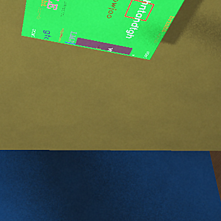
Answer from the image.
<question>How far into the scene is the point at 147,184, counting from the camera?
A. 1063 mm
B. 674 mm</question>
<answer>B</answer>
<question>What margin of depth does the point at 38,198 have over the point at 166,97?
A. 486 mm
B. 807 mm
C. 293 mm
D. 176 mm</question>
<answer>C</answer>
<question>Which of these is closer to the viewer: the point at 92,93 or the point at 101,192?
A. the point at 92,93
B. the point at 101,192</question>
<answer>A</answer>
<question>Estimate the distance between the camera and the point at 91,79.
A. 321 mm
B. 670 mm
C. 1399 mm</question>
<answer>A</answer>
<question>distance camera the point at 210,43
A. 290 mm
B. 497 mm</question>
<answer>A</answer>
